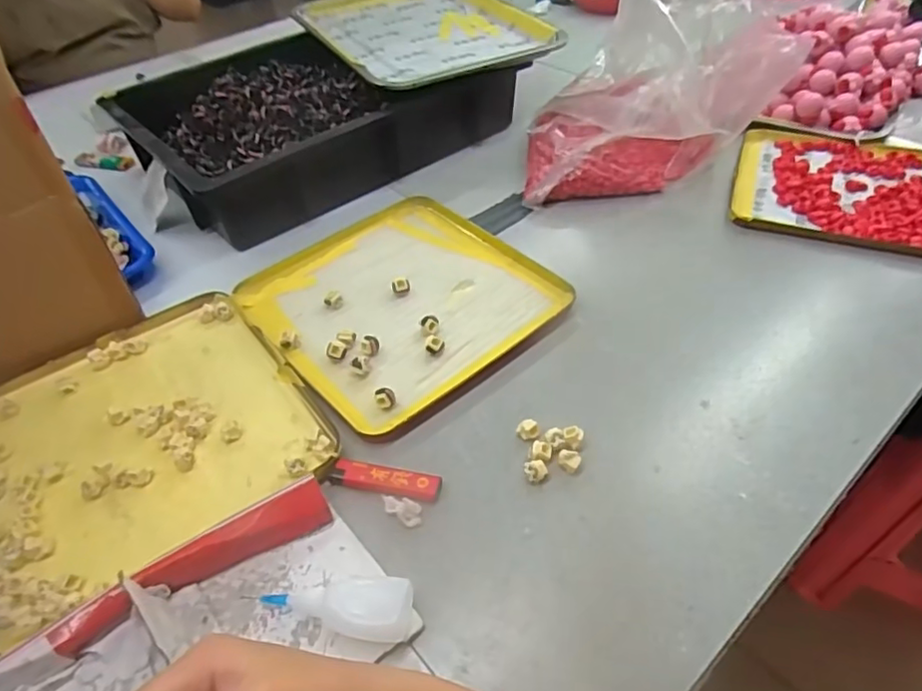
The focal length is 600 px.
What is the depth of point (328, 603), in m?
0.338
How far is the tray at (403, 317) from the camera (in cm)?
56.7
